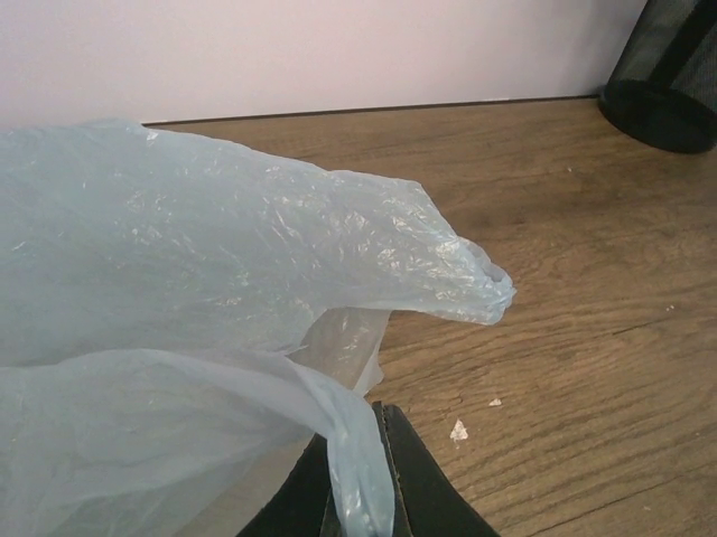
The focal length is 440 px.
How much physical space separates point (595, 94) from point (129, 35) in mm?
743

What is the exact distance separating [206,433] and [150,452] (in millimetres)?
33

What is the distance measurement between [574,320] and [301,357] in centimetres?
26.9

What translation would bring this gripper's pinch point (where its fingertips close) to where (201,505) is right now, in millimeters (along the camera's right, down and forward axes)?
(-100, 108, 171)

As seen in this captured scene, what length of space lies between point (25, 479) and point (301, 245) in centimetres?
20.8

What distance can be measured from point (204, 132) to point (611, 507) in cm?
55.4

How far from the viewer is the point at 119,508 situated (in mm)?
253

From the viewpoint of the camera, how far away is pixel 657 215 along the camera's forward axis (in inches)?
21.48

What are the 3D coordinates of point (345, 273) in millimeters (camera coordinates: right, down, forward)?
(-11, 1, 279)

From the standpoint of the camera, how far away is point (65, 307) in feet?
0.961

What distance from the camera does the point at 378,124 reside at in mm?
594

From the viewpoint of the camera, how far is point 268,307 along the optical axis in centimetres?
30.4

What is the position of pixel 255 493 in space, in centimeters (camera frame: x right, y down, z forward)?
(-6.8, 14.1, 27.6)

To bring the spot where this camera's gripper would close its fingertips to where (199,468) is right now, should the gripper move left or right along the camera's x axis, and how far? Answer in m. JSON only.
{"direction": "left", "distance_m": 0.101}

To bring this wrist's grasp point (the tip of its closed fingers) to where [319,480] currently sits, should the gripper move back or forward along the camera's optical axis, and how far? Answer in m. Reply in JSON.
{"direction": "back", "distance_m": 0.034}

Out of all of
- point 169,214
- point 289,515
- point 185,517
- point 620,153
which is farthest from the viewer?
point 620,153

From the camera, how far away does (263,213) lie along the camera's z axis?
11.31 inches

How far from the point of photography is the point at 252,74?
1.820 feet

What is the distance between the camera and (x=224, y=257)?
0.296 meters

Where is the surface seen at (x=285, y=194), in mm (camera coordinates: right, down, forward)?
(-51, -51, 287)

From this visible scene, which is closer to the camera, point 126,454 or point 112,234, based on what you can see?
point 126,454

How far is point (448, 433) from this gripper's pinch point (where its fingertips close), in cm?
26.2

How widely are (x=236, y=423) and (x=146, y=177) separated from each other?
0.563 feet

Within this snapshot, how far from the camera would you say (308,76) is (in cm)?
58.2

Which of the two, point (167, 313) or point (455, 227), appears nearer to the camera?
point (167, 313)

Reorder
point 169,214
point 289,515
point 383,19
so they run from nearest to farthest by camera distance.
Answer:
1. point 289,515
2. point 169,214
3. point 383,19

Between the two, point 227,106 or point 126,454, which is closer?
point 126,454
